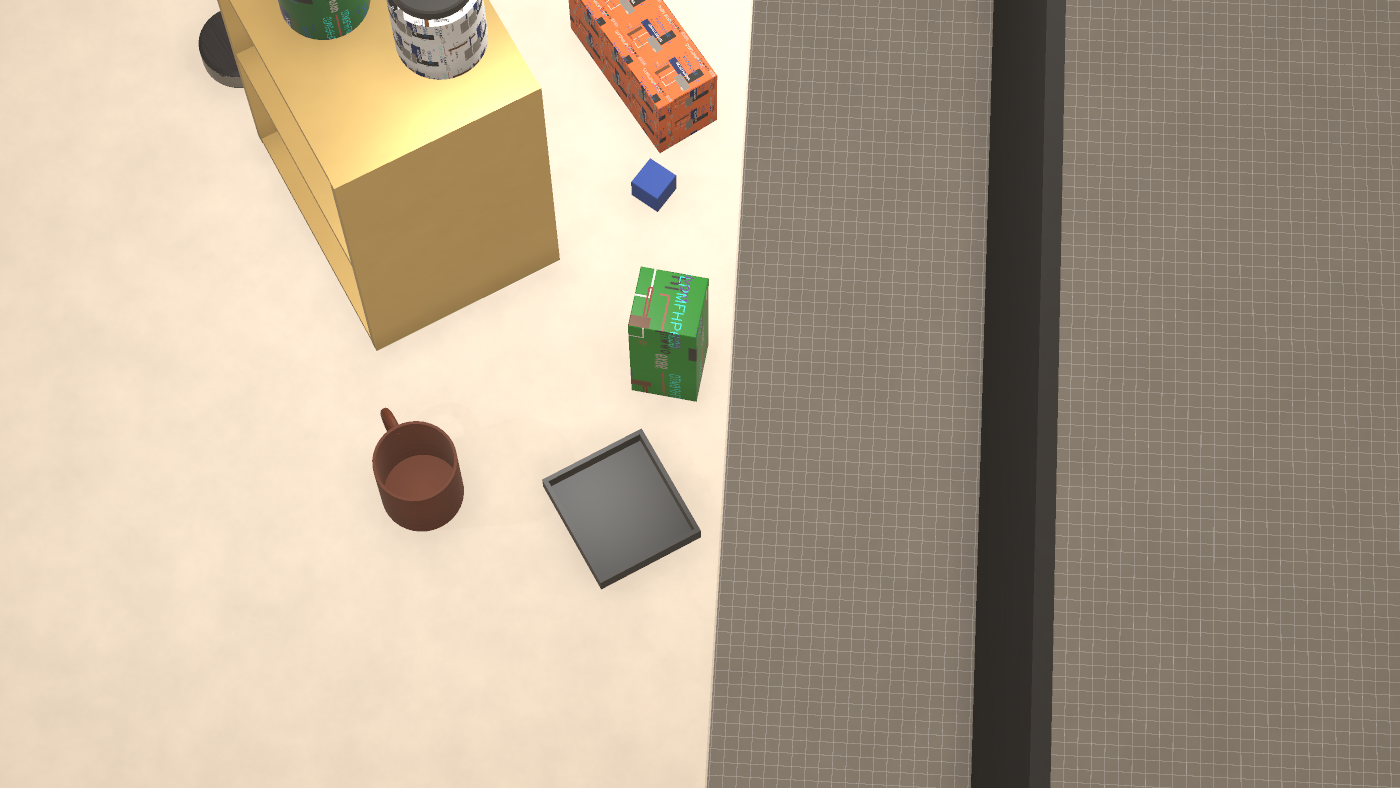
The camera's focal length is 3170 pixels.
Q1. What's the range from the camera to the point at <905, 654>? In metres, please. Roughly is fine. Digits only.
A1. 3.9

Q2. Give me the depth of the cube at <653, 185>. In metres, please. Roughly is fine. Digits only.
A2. 3.4

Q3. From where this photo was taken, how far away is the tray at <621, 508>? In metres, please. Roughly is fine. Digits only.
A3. 3.3

